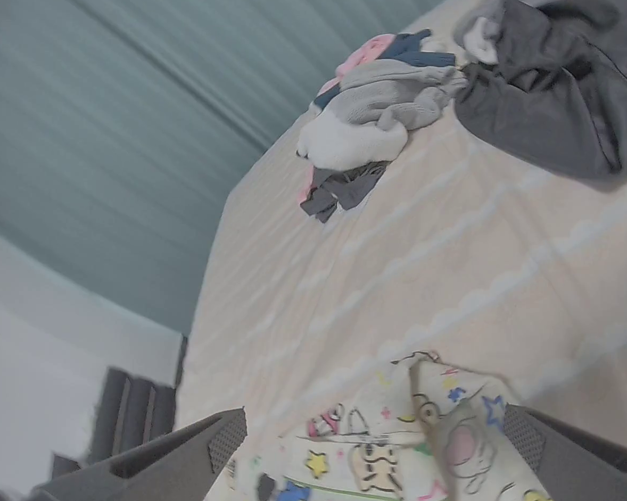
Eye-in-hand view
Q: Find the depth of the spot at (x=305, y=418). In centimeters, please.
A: The spot at (x=305, y=418) sits about 25.3 centimeters away.
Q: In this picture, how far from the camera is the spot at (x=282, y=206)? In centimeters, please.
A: Close to 63.2 centimeters.
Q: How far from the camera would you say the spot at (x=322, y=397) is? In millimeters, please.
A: 252 millimeters from the camera.
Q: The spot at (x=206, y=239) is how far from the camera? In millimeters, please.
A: 1745 millimeters or so.
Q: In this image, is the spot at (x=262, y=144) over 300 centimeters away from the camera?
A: No
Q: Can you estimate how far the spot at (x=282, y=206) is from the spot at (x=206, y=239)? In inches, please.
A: The distance is about 49.9 inches.
